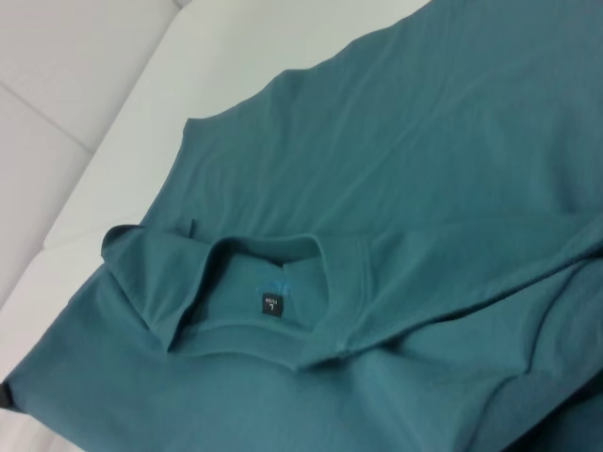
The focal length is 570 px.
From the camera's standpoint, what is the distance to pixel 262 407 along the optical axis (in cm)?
34.4

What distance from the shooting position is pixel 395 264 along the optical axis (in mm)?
342

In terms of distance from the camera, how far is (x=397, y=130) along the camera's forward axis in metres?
0.43

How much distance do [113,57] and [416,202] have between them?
32.67 inches

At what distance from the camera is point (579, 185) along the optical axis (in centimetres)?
29.4

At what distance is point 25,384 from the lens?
483 mm

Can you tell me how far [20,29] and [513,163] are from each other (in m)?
0.85

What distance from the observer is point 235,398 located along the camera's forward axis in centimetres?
36.6

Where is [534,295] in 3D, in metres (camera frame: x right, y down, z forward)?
(0.106, 0.031, 0.268)

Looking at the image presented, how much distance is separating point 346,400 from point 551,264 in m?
0.12

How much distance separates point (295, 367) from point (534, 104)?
216 millimetres

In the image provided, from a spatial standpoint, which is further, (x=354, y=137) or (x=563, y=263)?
(x=354, y=137)

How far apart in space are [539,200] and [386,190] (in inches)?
4.45

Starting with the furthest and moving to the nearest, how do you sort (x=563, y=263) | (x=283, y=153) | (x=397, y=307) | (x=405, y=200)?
(x=283, y=153), (x=405, y=200), (x=397, y=307), (x=563, y=263)

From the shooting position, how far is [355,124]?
47.2 cm

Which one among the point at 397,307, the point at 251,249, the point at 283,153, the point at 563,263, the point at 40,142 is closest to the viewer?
the point at 563,263

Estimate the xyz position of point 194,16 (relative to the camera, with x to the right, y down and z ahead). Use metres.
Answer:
(-0.207, -0.392, 1.063)

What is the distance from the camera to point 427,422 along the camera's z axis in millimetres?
260

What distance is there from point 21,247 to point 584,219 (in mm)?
812

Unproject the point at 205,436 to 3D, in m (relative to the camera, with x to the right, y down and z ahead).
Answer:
(-0.064, 0.131, 0.364)

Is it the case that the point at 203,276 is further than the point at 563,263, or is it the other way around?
the point at 203,276

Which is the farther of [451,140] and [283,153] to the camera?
[283,153]

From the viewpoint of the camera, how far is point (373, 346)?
0.32m
